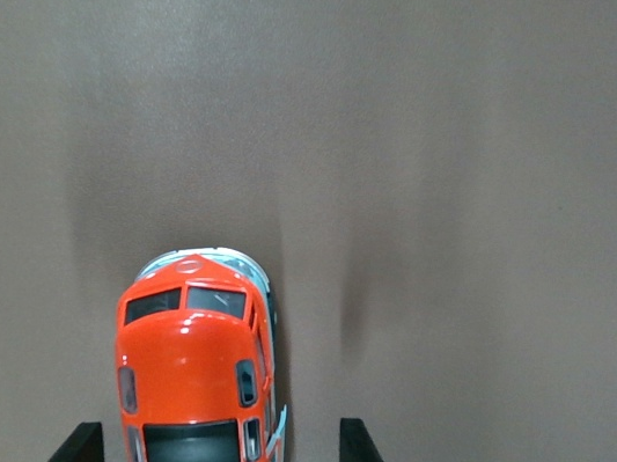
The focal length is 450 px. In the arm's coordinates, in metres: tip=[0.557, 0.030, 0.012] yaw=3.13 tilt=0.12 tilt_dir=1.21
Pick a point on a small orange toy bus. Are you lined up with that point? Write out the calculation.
Small orange toy bus: at (198, 393)
Spot straight below the gripper: (223, 434)
Error right in the image ≈ -0.002 m
Error up in the image ≈ 0.035 m
Image right, in the arm's axes = (cos(yaw), sin(yaw)) = (cos(3.13), sin(3.13)) = (-1.000, 0.012)
Image up, in the arm's axes = (-sin(yaw), cos(yaw)) = (-0.012, -1.000)
Move = error right × image right + error up × image up = -0.002 × (-1.000, 0.012) + 0.035 × (-0.012, -1.000) = (0.002, -0.035) m
Target = tip + move = (0.557, 0.030) + (0.002, -0.035) = (0.559, -0.005) m
Length of the move = √(0.002² + (-0.035)²) = 0.035 m
Lined up (within 0.02 m)? 0.035 ≥ 0.02, so no
